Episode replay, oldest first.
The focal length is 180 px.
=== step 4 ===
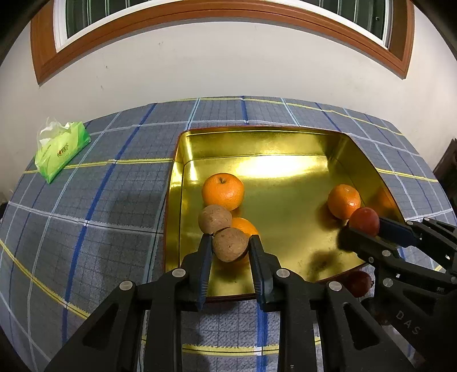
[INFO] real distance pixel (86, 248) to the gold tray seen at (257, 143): 25.4 cm.
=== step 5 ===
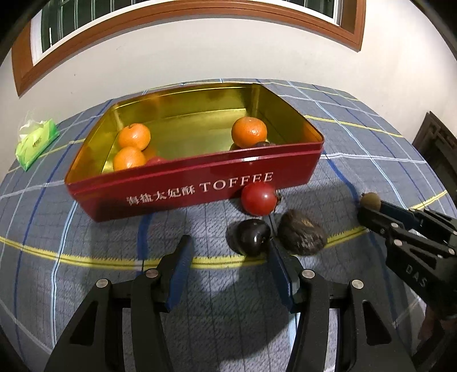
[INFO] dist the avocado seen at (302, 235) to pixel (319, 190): 8.3 cm.
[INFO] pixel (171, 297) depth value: 6.4 cm.
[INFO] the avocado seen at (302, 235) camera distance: 10.5 cm.
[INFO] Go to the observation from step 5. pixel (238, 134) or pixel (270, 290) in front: Pixel (270, 290).
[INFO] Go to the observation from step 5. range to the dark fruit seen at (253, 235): 10.9 cm.
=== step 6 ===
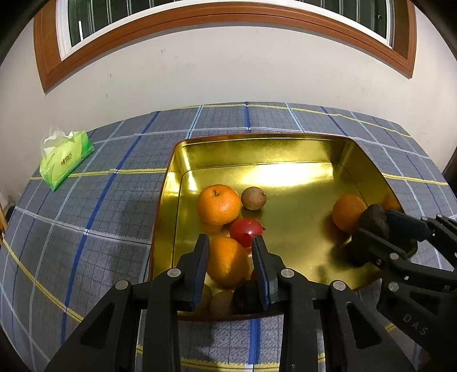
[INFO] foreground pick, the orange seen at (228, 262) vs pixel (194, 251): Pixel (194, 251).
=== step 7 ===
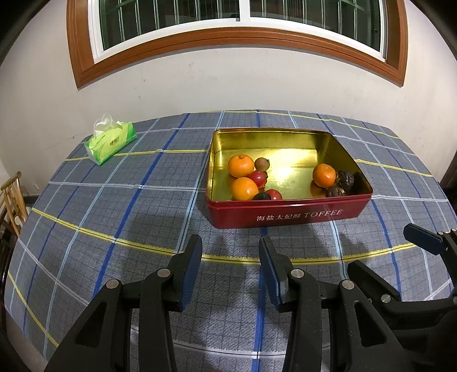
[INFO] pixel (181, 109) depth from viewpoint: 62.5 cm.
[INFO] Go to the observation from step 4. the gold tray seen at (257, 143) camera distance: 22.2 cm.
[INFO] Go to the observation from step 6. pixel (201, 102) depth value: 49.6 cm.
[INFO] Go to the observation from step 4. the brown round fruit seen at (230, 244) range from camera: 10.7 cm.
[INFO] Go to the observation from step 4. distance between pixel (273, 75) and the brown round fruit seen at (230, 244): 54.2 cm.
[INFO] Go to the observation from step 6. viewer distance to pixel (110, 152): 28.0 cm.
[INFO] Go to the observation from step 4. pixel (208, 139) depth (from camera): 20.7 cm.
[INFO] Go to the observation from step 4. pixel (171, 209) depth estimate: 14.1 cm.
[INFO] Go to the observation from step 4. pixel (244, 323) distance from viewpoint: 11.7 cm.
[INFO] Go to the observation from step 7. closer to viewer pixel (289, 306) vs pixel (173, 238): Pixel (289, 306).
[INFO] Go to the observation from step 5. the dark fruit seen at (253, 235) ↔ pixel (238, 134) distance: 11.9 cm.
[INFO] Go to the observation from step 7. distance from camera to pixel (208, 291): 17.1 cm.
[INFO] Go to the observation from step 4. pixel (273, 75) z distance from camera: 44.7 cm.
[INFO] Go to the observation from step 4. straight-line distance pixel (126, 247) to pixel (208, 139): 15.6 cm.
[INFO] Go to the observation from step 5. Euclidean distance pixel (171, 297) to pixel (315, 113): 36.4 cm.
